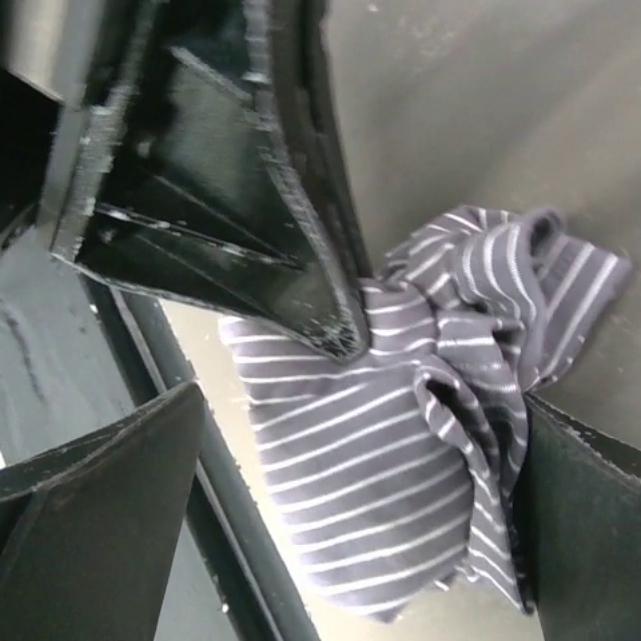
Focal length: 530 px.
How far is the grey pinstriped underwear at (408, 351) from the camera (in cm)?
14.3
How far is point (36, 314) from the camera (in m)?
0.272
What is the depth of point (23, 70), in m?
0.079
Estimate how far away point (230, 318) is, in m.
0.153
